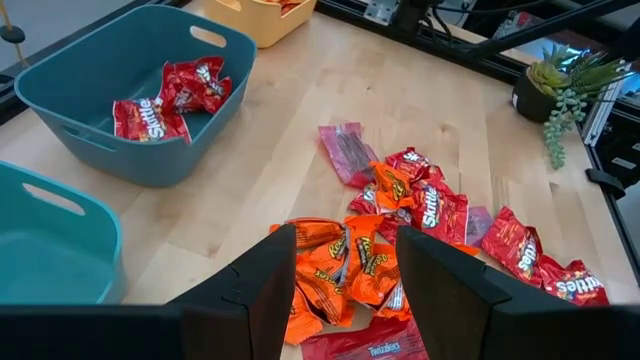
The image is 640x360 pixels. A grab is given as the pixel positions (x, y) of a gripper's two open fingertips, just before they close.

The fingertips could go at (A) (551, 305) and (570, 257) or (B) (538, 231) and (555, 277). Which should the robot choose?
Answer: A

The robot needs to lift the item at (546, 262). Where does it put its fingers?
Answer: [[544, 298], [565, 255]]

